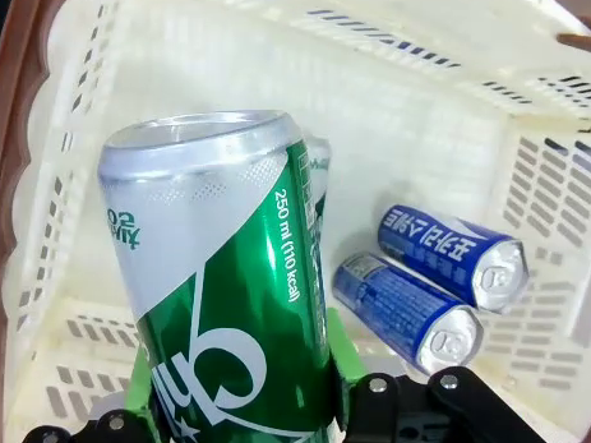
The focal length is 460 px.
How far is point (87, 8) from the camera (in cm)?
16.6
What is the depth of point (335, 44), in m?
0.335
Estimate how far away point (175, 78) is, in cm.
31.8
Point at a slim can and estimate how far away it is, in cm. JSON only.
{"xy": [226, 326], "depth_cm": 9.8}
